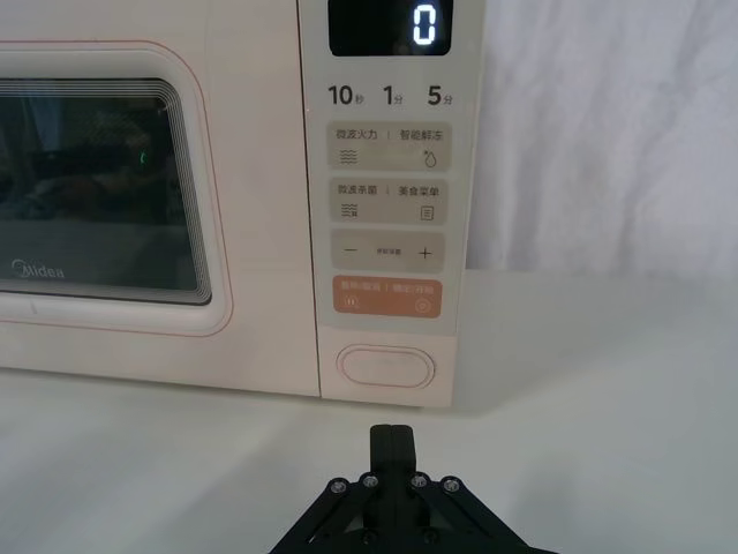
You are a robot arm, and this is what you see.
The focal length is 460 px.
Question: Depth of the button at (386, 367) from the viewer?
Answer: roughly 265 millimetres

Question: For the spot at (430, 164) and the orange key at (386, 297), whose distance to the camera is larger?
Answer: the orange key at (386, 297)

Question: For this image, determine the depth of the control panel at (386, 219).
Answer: roughly 226 millimetres

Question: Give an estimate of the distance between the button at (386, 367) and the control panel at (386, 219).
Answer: roughly 89 millimetres

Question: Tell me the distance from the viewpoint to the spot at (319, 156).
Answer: roughly 218 millimetres

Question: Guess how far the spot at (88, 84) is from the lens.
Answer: roughly 222 millimetres

